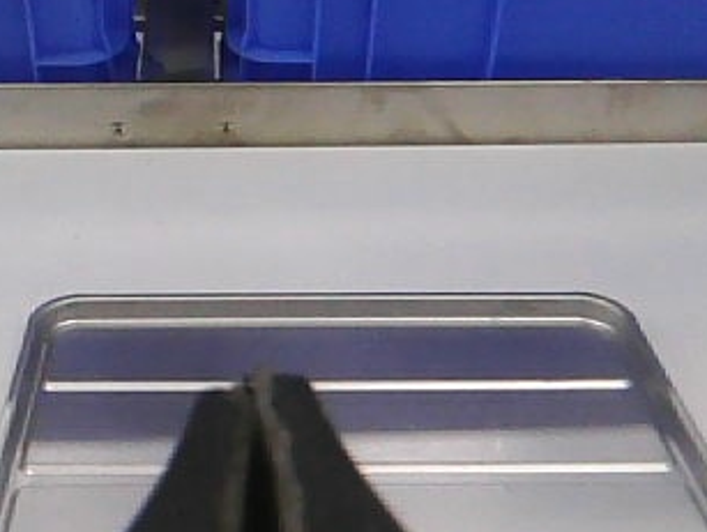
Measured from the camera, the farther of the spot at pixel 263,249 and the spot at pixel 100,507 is the spot at pixel 263,249.
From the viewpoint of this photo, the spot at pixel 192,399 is 0.414 m away.
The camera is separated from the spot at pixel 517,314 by 0.470 m.
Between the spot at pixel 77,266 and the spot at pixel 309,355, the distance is 0.120 m.
